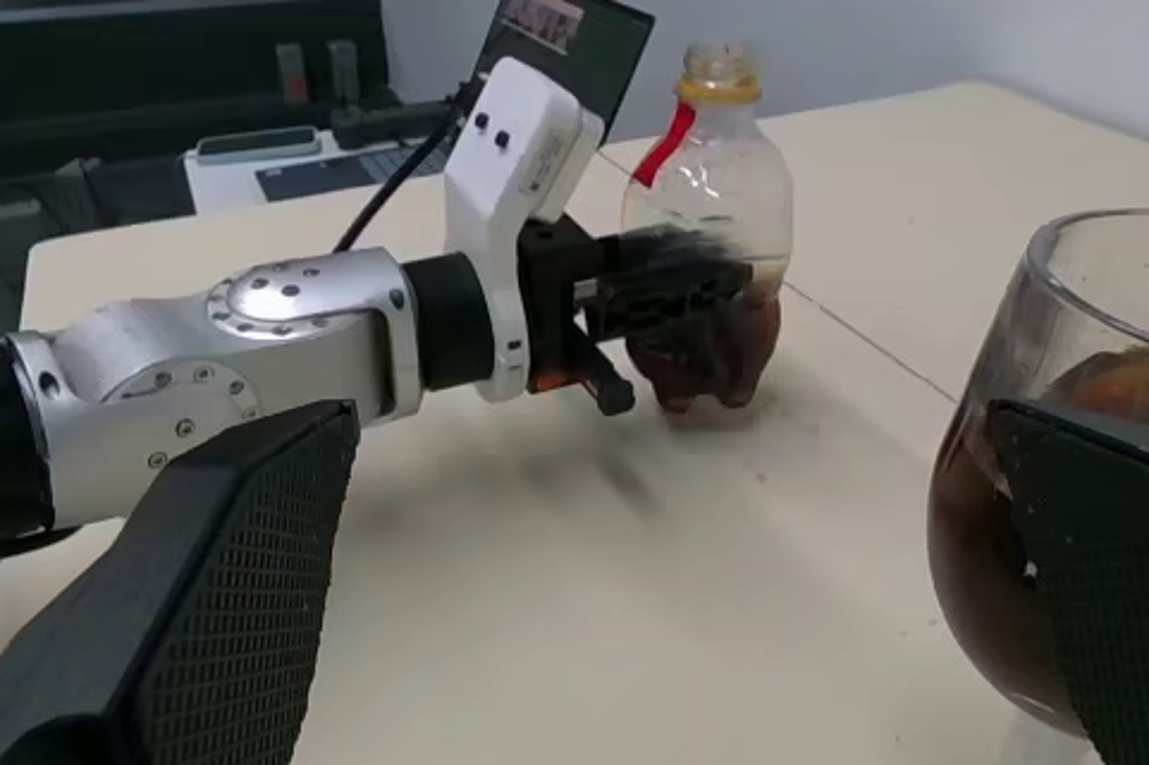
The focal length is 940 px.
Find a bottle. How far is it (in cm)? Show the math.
Position in the image: (715, 182)
Endpoints: (624, 228), (791, 228)
Size in pixels = 791 - 624 = 167 px
Actual size ≈ 6.6 cm
Depth = focal length * actual size / size in pixels = 940 * 6.6 / 167 = 37.1 cm
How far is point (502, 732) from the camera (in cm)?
28.1
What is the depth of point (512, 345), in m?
0.326
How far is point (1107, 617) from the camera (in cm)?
8.2
